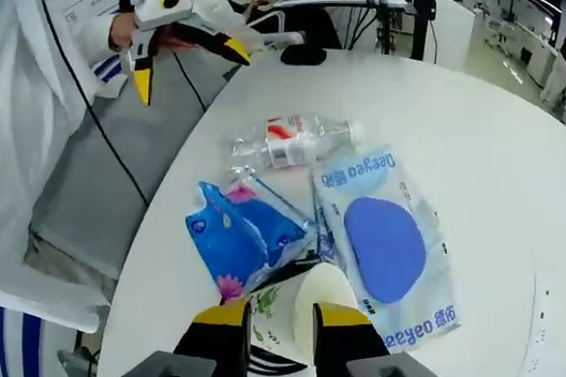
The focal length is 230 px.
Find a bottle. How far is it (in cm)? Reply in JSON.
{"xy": [297, 139], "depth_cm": 24.2}
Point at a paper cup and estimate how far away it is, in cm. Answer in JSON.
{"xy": [282, 305], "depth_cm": 12.9}
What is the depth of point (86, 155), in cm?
22.3
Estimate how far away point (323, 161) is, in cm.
25.8
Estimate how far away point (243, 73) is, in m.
0.441
